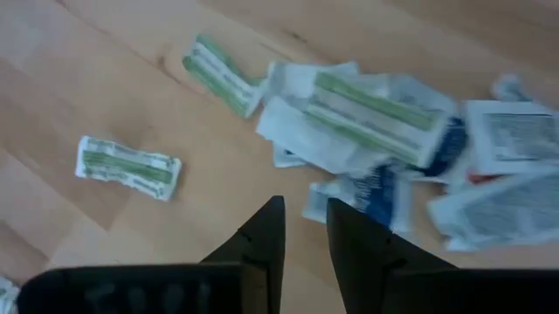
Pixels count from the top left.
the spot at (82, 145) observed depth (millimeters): 148
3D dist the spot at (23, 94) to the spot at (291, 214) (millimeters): 180
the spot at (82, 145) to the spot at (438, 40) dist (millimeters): 188
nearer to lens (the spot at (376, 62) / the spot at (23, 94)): spot at (376, 62)
